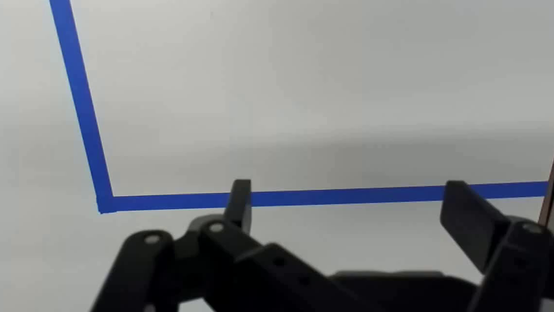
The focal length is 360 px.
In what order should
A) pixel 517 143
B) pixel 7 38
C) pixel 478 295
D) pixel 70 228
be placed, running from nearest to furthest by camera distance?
pixel 478 295, pixel 7 38, pixel 517 143, pixel 70 228

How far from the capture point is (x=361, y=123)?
45.7 cm

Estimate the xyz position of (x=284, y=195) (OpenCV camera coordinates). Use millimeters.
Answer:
(10, 55, 498)

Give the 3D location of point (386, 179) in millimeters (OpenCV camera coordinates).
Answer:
(149, 32, 486)

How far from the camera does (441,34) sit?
1.364 feet

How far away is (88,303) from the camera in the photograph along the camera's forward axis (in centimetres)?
57.1

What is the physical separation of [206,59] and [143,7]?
90 mm

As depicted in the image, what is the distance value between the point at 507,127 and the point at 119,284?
0.502 m

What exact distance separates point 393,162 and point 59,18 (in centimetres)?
44.4

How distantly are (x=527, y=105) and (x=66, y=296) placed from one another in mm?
716

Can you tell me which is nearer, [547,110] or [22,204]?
[547,110]

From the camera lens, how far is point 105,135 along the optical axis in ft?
1.532

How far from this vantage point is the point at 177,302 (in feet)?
0.377

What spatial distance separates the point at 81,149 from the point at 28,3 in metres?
0.180

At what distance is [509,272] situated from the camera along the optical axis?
0.088 meters

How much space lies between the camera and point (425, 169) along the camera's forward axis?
480mm

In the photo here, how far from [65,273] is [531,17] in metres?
0.718

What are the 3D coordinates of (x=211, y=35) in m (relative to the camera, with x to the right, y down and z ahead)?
(-0.076, -0.141, 0.418)

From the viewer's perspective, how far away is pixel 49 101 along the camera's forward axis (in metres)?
0.450

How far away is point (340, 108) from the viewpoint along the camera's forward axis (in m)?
0.449

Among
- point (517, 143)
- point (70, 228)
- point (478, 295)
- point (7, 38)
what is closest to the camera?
point (478, 295)
